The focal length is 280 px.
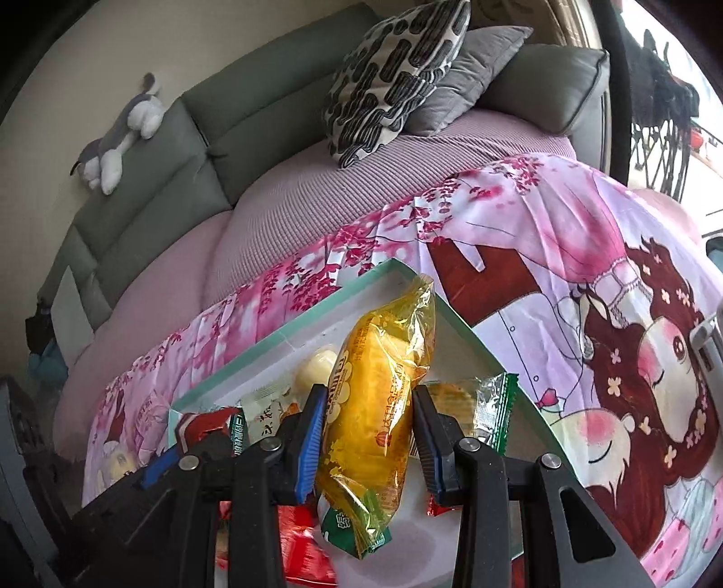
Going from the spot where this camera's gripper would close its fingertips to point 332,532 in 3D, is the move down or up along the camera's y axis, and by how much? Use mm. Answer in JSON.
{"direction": "down", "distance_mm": 60}

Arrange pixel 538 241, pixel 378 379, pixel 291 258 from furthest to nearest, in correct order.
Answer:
pixel 291 258 → pixel 538 241 → pixel 378 379

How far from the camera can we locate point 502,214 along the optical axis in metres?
0.256

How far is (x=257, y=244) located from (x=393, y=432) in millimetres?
420

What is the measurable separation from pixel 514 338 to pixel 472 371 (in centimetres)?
4.3

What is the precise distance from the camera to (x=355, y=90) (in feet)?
1.225

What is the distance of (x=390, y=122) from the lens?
396 mm

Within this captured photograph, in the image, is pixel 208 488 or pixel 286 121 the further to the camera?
pixel 286 121

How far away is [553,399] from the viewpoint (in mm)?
144

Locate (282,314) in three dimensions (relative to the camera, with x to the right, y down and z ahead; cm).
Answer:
(-9.0, -0.5, 29.0)

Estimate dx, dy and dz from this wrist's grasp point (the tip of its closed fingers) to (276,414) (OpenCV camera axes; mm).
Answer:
(-70, 36, 68)

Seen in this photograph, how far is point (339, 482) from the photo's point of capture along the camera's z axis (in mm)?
91

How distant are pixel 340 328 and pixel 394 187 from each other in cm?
24.0

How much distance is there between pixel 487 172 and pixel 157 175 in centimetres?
105.3

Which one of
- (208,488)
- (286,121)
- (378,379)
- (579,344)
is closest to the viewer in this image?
(208,488)

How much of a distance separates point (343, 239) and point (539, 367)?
256mm

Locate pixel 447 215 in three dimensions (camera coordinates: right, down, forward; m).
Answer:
(0.091, -0.117, 0.288)

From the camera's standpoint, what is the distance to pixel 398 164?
391 millimetres

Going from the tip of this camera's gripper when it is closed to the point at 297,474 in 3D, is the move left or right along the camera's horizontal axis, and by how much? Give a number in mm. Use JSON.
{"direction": "left", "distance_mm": 21}

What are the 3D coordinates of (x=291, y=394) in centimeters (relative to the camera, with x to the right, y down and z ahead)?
(-5.8, 5.8, 20.4)

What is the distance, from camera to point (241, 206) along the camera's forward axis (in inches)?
25.18

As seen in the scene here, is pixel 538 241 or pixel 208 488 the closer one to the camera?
pixel 208 488

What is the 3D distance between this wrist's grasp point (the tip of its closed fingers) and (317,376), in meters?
0.065

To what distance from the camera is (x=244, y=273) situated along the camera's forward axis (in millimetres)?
404

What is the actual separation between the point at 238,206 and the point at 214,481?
0.785m

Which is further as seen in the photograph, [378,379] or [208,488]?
[378,379]

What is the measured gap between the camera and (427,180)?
35.6 cm
